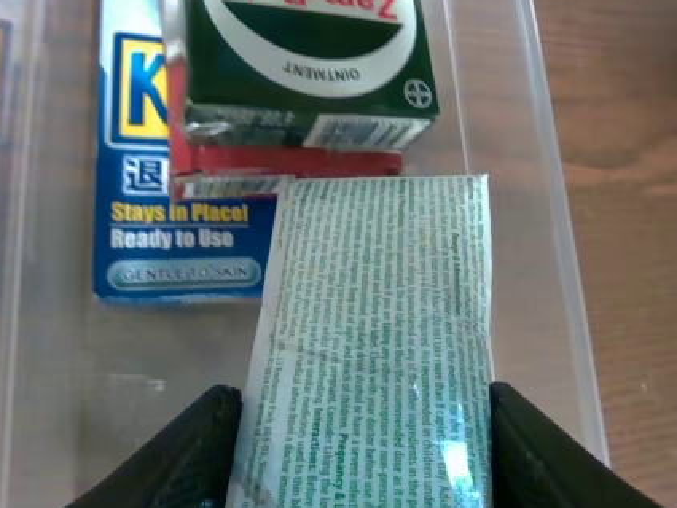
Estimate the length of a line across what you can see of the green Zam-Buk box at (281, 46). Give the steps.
Physical size ≈ 6.0 cm
Opposite edges: (187, 46), (427, 46)
Apparent size = 427 − 187 = 240 px
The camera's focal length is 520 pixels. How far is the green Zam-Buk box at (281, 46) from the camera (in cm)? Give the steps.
Distance = focal length × physical size ÷ apparent size = 520 × 6.0 ÷ 240 = 13.0 cm
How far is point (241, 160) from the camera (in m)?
0.140
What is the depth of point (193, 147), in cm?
13.3
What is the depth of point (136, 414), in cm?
17.6
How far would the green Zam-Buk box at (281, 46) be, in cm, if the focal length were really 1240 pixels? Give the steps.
Distance = focal length × physical size ÷ apparent size = 1240 × 6.0 ÷ 240 = 31.0 cm
